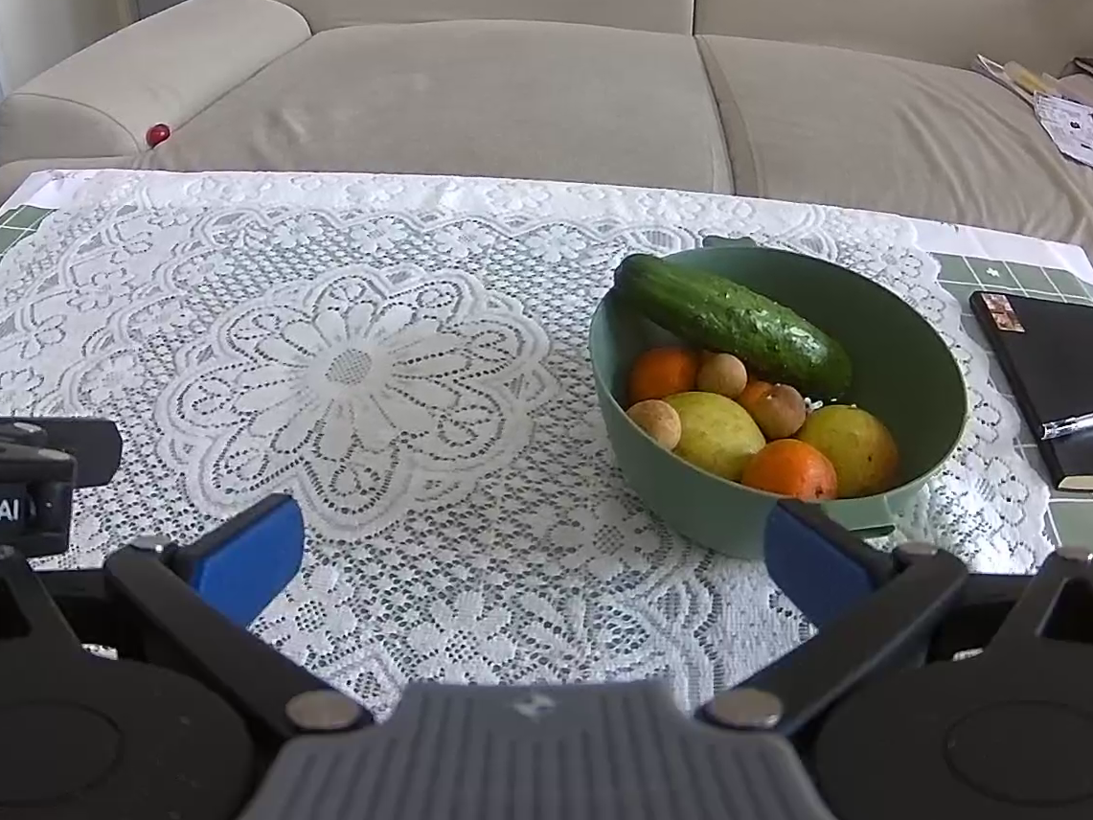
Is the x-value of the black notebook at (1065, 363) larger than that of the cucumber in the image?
yes
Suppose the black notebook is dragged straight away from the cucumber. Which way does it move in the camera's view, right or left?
right
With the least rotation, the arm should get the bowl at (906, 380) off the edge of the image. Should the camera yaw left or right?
left
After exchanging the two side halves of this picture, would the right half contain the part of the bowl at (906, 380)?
no
